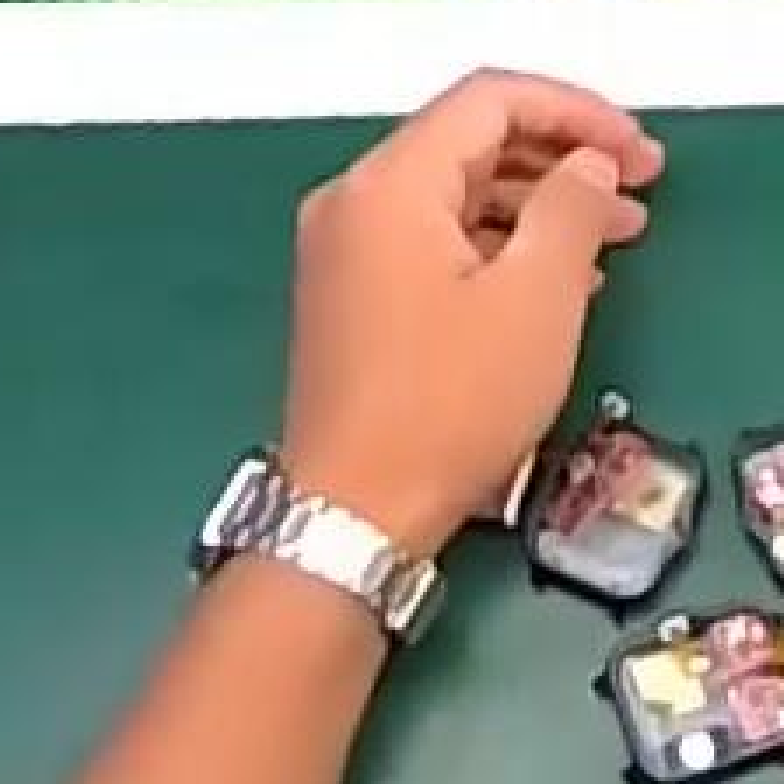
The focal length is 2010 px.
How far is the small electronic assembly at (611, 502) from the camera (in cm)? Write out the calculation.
Edge pixels: (646, 427), (536, 581)
Physical span: about 4.9 cm
Span in the image = sqrt((646 - 536)^2 + (581 - 427)^2) = 189 px
Distance = focal length * physical span / span in the image = 2010 * 4.9 / 189 = 52.1 cm
